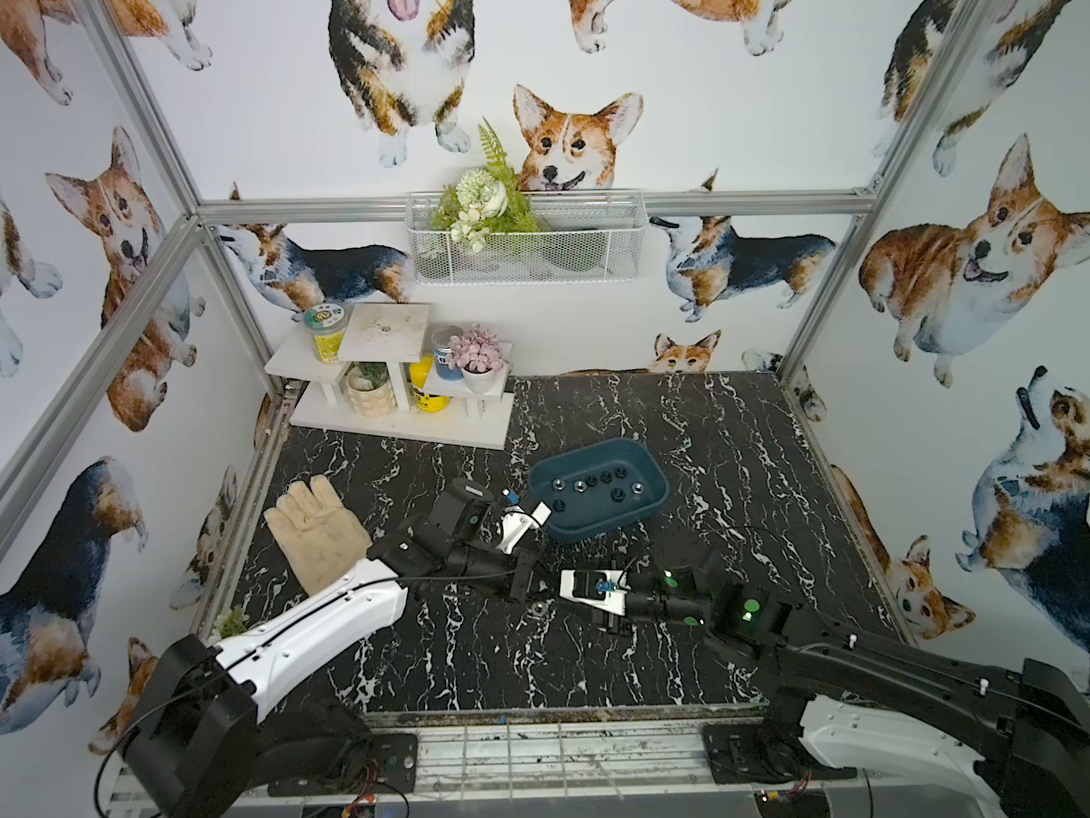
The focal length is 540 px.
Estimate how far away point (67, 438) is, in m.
0.628
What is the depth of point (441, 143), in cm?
88.3
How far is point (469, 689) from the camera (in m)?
0.817
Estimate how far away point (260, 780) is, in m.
0.520
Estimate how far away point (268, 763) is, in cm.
51.5
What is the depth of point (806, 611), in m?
0.562
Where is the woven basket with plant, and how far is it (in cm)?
(371, 393), 110.6 cm
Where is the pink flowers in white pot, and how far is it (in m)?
(477, 352), 0.915 m
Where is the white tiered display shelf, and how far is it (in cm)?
(385, 383), 110.8 cm
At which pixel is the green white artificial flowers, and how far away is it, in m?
(487, 198), 0.788 m
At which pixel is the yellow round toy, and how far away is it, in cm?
(420, 370), 106.5 cm
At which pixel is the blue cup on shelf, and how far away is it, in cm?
(441, 335), 98.5 cm
